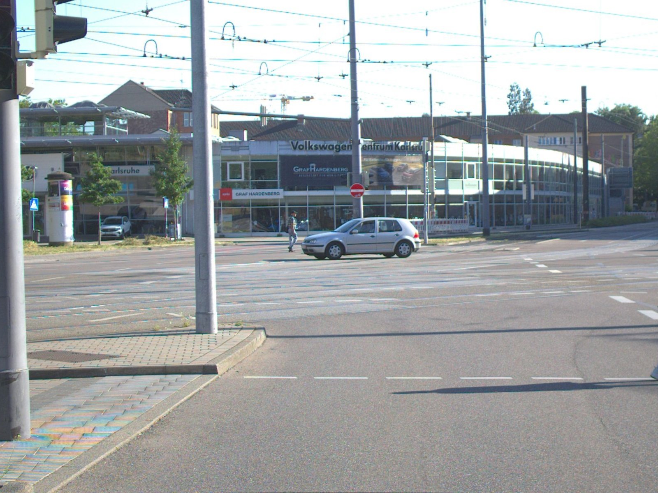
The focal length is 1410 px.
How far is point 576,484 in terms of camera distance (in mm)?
8210

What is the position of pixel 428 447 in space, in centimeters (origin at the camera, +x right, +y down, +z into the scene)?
(67, 135, 950)

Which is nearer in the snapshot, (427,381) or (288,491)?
(288,491)

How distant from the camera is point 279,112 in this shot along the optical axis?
59227 mm

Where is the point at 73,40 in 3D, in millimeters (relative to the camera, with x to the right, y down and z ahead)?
(-1675, -1347, 9244)

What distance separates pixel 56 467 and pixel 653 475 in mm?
3608

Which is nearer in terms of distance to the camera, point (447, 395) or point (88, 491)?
point (88, 491)

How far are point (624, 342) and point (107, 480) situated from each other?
1067 cm

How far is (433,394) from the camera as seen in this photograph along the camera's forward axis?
40.2 ft

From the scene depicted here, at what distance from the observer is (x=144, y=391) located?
1216 cm

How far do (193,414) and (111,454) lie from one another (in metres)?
1.88

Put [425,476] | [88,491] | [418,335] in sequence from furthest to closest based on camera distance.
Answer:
[418,335], [425,476], [88,491]

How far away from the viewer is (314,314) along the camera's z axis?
2135 cm

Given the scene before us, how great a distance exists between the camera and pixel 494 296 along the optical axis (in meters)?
25.0

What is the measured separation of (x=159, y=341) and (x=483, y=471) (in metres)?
7.83

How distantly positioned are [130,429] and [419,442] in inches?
81.0

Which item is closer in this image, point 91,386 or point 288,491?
point 288,491

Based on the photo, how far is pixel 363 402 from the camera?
38.6 feet

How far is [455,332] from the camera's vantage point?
18.7m

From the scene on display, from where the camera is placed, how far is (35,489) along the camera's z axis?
24.0ft

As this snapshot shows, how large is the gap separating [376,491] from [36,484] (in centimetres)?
192

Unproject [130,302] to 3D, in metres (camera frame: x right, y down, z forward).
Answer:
(-3.52, 0.98, 24.93)

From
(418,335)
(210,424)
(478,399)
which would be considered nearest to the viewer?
(210,424)
